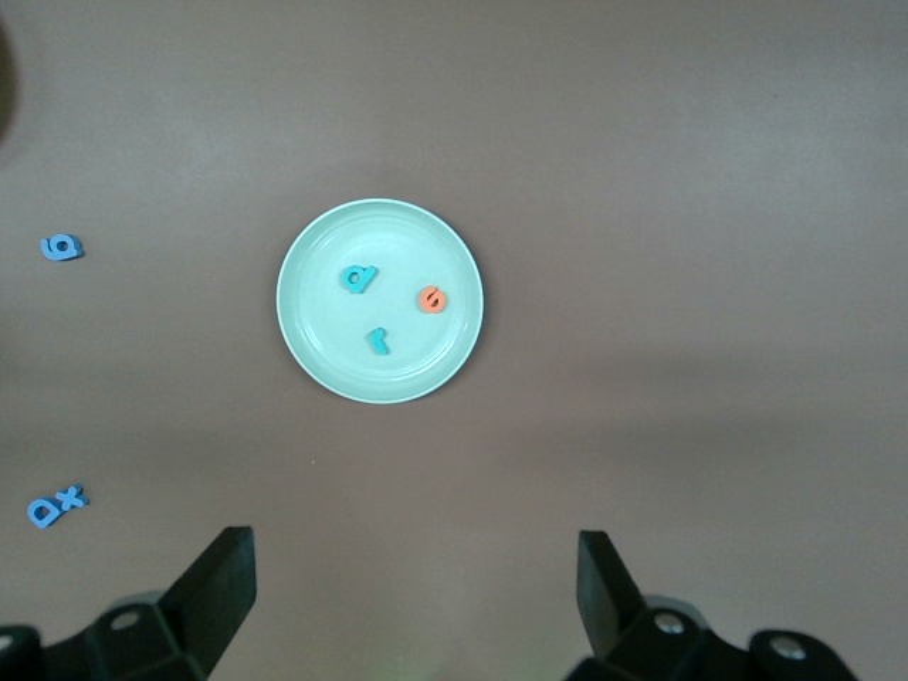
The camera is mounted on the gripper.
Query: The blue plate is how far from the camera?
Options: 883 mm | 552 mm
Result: 552 mm
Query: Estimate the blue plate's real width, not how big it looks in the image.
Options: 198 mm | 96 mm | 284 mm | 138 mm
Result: 198 mm
